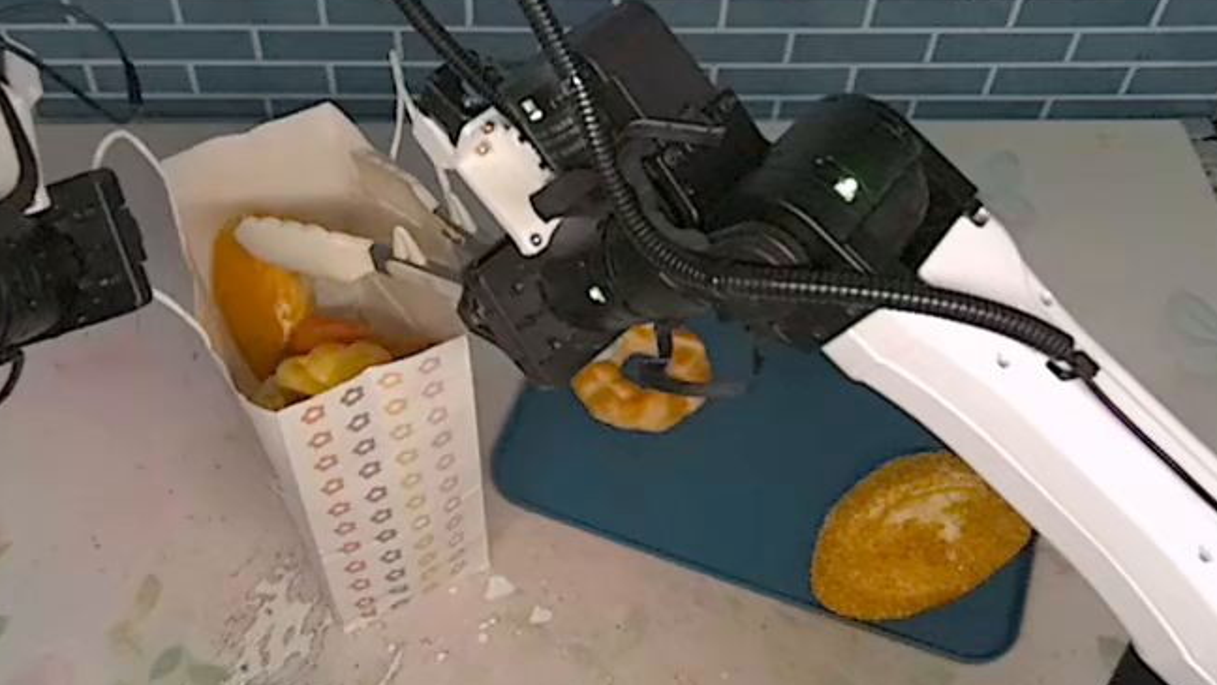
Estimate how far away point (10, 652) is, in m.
0.931
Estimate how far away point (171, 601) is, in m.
0.956
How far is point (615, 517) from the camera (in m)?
0.993
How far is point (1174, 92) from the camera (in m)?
1.259
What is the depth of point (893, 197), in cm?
48.4
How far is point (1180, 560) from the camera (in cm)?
46.4
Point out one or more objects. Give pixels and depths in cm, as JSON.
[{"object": "long croissant bread", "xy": [327, 365], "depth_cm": 81.3}]
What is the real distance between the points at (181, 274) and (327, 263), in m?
0.099
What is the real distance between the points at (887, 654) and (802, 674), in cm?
5.7
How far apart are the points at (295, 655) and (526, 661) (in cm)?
15.5
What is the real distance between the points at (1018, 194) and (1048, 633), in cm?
41.7
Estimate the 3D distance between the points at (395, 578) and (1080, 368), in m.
0.536
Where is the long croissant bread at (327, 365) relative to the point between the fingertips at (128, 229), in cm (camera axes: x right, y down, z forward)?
9.2, 7.8, 8.7
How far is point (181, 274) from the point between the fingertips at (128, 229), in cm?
7.3
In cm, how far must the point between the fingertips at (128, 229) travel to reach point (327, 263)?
10.6
